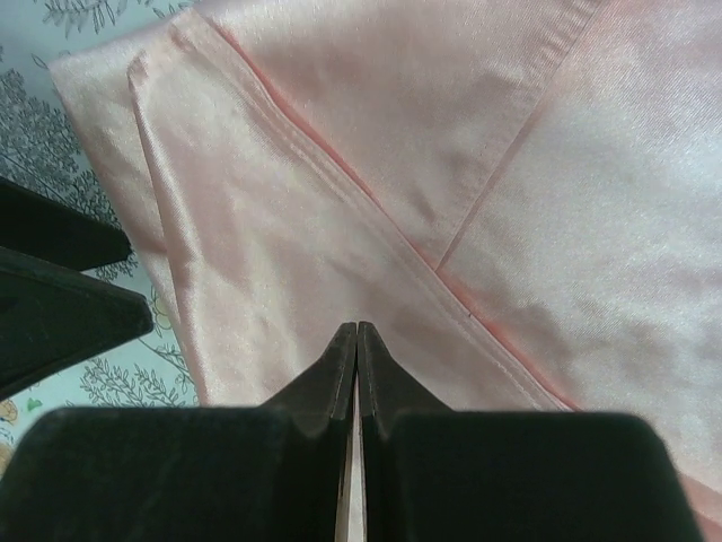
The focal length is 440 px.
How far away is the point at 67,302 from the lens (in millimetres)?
120

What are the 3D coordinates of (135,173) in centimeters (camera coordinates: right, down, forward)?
(-8.4, -3.8, 16.5)

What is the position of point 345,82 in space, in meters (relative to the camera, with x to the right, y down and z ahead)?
(-0.005, -0.066, 0.150)

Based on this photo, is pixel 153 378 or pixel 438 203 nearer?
pixel 438 203

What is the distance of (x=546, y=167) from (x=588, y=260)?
0.112 feet

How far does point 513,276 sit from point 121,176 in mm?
150

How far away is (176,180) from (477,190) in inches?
4.24

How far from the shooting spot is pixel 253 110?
0.158 m

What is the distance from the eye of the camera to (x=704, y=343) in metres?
0.146

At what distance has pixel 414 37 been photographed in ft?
0.462

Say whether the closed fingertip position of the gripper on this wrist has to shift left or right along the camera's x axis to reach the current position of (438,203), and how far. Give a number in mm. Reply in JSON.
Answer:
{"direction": "right", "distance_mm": 28}

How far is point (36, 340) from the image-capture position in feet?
0.390

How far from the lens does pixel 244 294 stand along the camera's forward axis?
6.76 inches

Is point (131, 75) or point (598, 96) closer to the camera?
point (598, 96)

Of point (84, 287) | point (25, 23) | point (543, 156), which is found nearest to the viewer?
point (84, 287)

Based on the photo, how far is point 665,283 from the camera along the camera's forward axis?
0.144m

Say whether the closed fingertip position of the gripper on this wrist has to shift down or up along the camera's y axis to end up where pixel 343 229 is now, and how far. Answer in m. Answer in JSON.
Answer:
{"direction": "up", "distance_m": 0.036}

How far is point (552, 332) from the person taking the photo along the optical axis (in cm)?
15.8

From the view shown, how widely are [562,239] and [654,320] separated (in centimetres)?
4.2

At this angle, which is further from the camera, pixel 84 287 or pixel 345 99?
pixel 345 99

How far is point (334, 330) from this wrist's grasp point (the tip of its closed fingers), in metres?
0.024

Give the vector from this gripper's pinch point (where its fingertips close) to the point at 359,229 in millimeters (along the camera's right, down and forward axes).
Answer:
(1, -36, 11)

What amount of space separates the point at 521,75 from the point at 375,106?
0.047m

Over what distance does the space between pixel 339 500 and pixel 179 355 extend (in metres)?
0.160

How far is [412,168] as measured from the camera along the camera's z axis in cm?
15.3

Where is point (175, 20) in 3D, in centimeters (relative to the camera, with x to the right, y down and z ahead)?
(-6.7, -9.1, 15.7)

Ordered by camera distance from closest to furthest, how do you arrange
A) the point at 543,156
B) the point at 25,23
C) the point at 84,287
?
the point at 84,287 → the point at 543,156 → the point at 25,23
